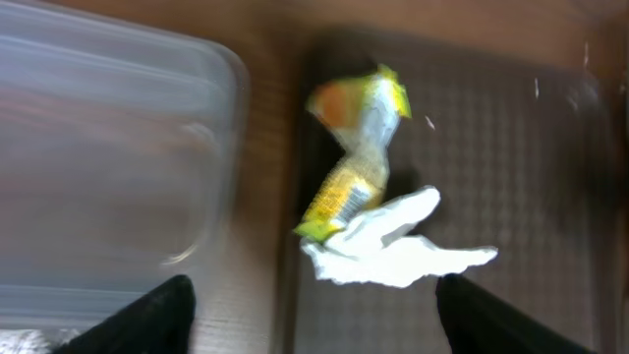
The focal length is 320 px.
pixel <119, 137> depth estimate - 0.23m.
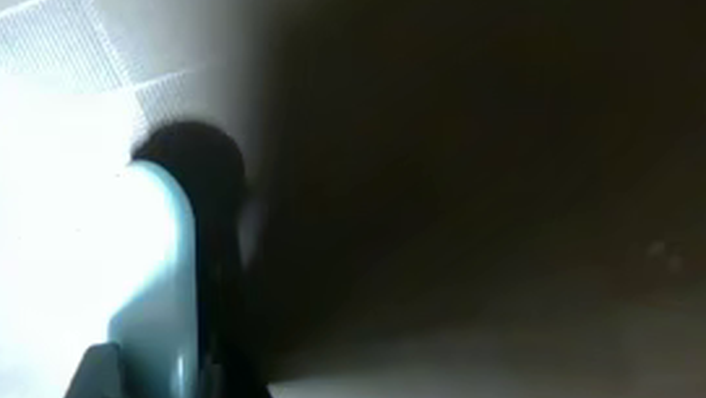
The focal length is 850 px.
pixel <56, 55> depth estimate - 0.08m.
